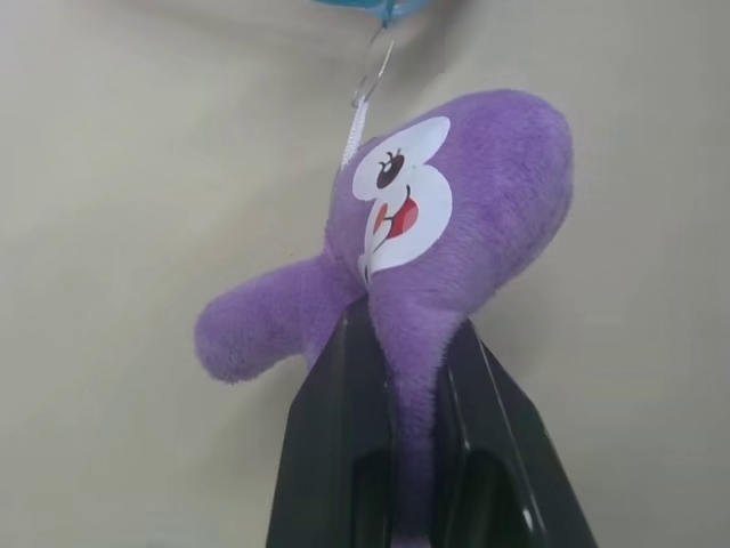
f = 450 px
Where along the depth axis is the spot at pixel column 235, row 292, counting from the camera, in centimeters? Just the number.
12.3
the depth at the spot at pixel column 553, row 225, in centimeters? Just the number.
8.1
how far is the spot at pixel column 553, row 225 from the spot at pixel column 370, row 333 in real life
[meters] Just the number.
0.040
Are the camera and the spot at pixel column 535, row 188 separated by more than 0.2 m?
no
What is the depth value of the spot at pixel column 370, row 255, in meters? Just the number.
0.086
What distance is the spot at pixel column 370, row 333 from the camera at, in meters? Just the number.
0.069
